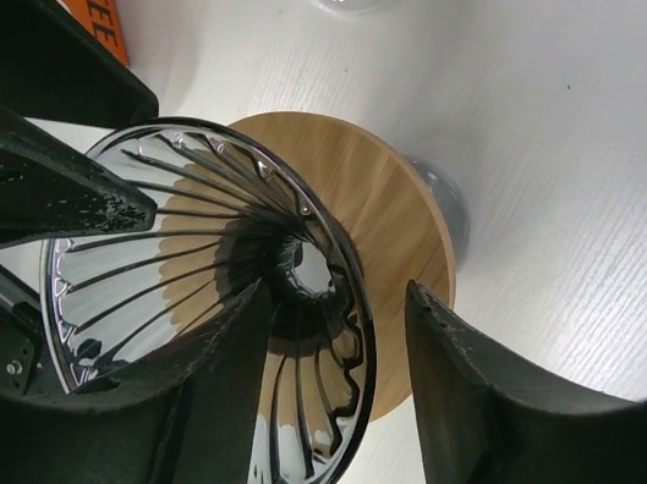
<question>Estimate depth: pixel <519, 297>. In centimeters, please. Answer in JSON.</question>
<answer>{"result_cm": 27.8}</answer>
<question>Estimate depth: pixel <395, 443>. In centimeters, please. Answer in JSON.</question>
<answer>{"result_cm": 33.1}</answer>
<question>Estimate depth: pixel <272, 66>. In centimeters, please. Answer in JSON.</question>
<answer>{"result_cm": 31.7}</answer>
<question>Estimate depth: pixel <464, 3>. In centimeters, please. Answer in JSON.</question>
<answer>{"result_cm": 26.0}</answer>
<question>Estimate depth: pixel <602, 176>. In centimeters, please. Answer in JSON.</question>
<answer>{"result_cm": 24.8}</answer>
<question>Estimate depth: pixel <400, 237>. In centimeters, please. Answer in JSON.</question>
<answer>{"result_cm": 15.3}</answer>
